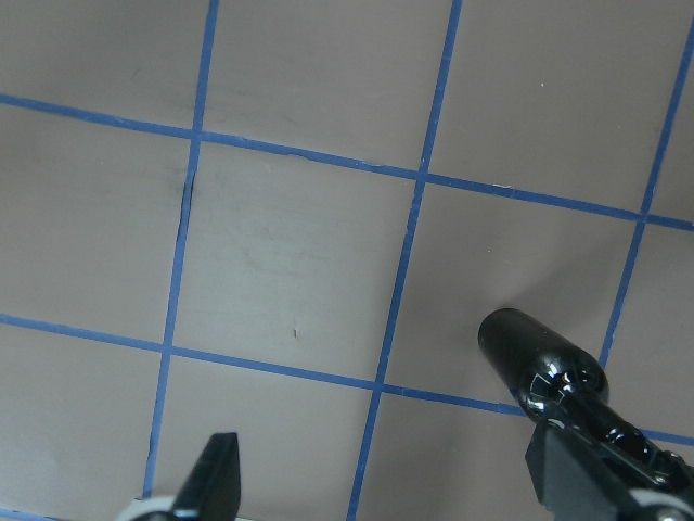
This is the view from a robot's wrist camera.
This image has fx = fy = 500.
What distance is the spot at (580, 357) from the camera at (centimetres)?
39.8 centimetres, roughly.
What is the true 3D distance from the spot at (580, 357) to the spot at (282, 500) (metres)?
Close to 0.385 metres.
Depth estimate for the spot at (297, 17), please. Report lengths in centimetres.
50.9 centimetres or so.
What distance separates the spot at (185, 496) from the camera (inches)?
I'd say 4.4 inches.
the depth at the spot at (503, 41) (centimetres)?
Its depth is about 51.1 centimetres.
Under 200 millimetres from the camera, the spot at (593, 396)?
no
